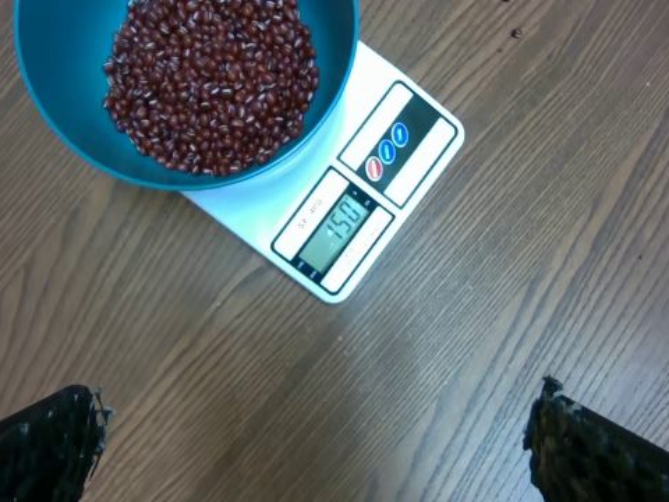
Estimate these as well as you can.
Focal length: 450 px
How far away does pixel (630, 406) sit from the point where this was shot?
Approximately 322 mm.
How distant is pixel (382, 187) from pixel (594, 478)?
They're about 240 mm apart.
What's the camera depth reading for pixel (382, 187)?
Roughly 304 mm from the viewpoint.
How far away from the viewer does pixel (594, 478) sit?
It's 78 mm away.
